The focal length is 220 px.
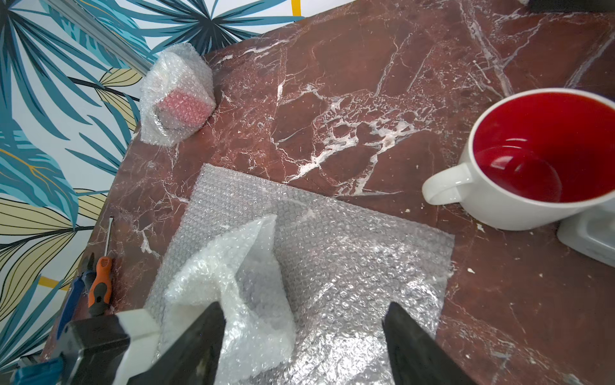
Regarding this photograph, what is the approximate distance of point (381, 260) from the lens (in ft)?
0.787

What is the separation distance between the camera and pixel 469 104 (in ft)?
0.829

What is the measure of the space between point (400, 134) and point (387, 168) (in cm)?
4.5

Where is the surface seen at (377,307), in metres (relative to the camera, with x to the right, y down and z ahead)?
(0.079, 0.116, 0.228)

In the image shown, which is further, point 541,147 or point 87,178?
point 87,178

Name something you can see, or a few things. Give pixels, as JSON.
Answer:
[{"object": "tape dispenser", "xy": [591, 239]}]

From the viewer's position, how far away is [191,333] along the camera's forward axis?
7.5cm

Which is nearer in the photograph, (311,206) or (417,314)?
(417,314)

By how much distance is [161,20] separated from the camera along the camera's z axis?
1.695 ft

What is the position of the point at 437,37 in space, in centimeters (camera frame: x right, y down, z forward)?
(18.7, -19.5, 29.6)

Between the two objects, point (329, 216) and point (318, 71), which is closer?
point (329, 216)

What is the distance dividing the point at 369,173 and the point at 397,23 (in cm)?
23.4

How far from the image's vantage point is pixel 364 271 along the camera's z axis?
244 mm

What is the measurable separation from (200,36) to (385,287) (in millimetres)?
645

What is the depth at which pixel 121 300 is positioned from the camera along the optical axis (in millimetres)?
399

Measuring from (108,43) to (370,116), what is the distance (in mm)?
734

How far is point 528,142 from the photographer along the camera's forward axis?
0.659 feet

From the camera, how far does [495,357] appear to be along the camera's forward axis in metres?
0.181
